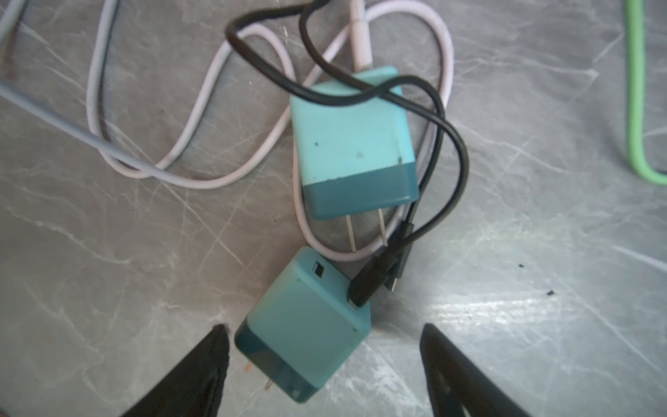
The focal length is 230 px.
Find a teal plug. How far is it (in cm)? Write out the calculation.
Pixel: (307, 335)
Edge pixels: (266, 292), (345, 360)
Apparent size = √((345 − 266)² + (360 − 292)²) = 104 px
Physical size ≈ 3.9 cm
Distance from the camera = focal length × physical size / apparent size = 230 × 3.9 / 104 = 8.6 cm
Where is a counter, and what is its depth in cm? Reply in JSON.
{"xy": [108, 288], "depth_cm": 13.2}
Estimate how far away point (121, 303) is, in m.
0.13
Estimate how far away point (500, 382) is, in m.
0.11
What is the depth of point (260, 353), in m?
0.09
